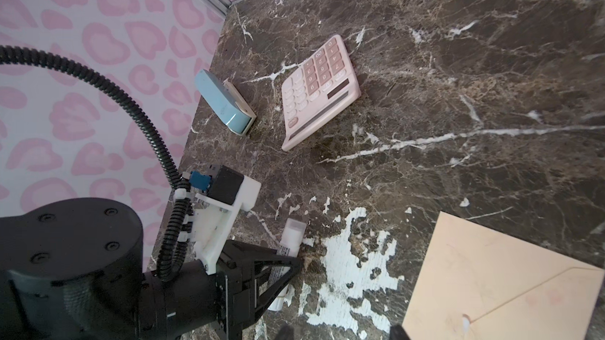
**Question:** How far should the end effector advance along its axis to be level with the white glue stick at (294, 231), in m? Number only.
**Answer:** 0.178

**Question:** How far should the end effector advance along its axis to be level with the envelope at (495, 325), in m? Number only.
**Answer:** 0.060

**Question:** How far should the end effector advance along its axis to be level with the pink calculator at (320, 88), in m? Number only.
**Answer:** 0.284

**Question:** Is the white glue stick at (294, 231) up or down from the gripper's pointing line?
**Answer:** down

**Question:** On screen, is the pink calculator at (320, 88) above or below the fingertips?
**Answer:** above

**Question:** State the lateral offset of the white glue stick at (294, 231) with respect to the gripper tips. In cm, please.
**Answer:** left: 5.2

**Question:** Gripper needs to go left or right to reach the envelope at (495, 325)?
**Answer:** right

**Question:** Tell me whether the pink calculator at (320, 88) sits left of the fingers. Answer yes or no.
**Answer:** yes

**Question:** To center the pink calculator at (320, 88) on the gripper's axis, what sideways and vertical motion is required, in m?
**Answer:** left: 0.021 and up: 0.040

